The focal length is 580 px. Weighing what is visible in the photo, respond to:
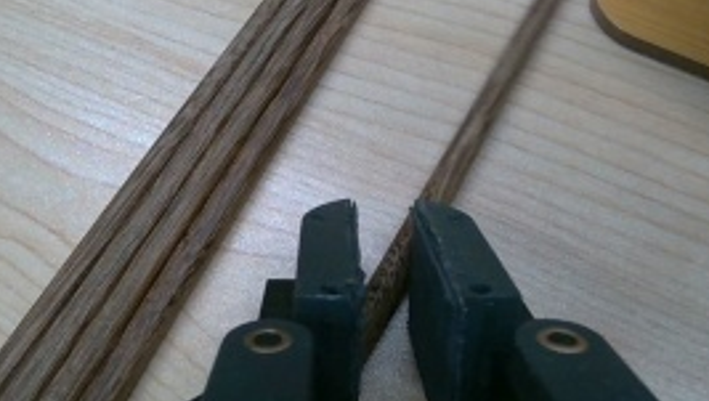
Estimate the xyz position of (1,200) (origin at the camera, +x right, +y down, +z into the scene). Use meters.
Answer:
(-0.079, 0.000, 0.125)

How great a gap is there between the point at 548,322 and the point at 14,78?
13.4 centimetres

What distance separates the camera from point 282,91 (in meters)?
0.127

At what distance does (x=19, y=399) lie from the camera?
0.103 m

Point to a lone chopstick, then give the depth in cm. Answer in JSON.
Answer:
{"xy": [513, 65], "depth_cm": 13.4}

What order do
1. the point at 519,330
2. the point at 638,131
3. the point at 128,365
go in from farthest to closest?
1. the point at 638,131
2. the point at 128,365
3. the point at 519,330

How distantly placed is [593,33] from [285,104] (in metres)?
0.074

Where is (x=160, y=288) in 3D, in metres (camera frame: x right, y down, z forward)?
(-0.038, 0.017, 0.111)

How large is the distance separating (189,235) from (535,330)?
0.233 ft

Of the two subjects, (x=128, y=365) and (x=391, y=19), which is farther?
(x=391, y=19)

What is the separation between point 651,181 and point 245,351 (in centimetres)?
9.5

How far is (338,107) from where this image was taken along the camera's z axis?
0.131m

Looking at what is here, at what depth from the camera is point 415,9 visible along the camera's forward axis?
0.141 meters

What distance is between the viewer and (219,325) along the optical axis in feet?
0.369

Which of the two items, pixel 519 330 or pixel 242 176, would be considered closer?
pixel 519 330

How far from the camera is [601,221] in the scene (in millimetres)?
118

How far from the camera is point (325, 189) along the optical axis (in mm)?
124

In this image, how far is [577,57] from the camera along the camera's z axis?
0.134 m
